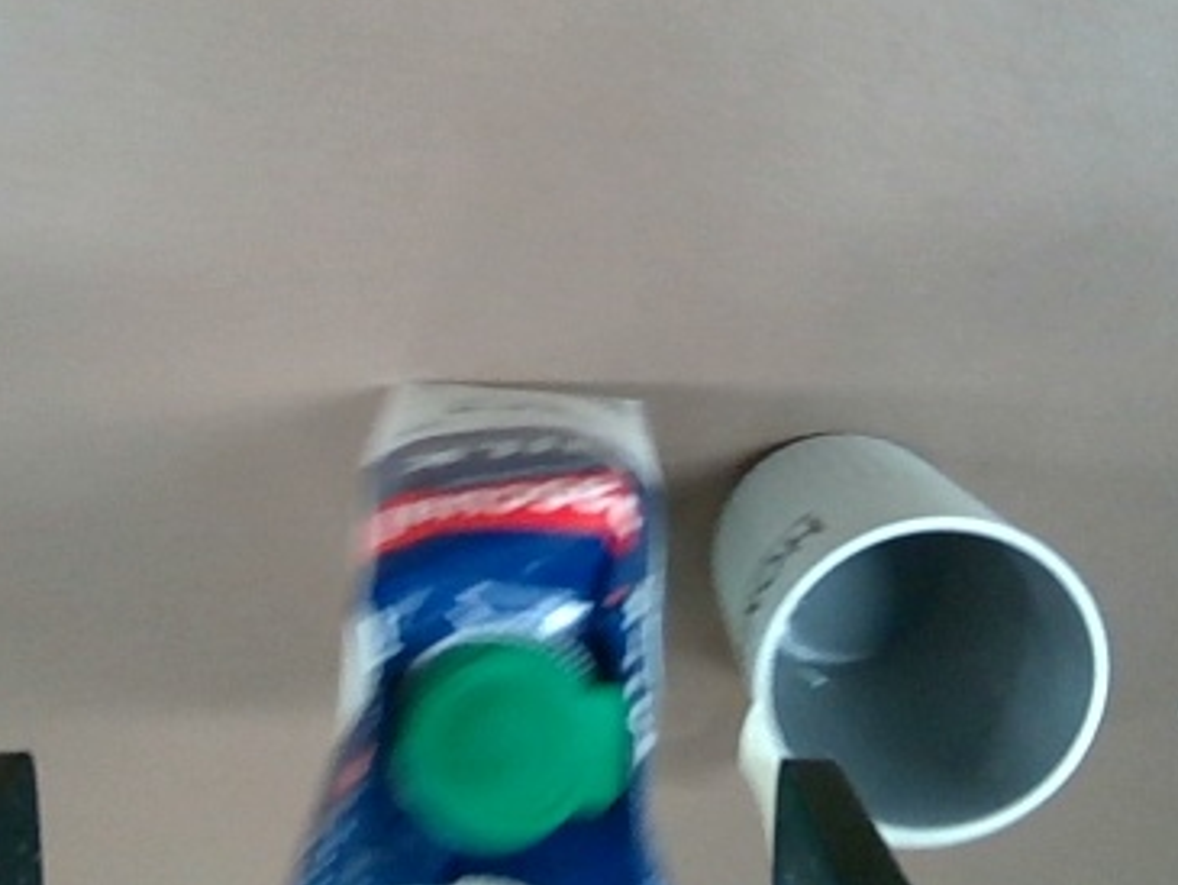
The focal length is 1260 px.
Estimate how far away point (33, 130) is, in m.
0.369
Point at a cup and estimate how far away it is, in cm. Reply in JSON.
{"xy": [921, 644], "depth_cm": 36.7}
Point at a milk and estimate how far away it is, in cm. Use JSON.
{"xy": [495, 860], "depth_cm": 19.6}
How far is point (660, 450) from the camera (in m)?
0.379
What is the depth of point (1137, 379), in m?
0.369
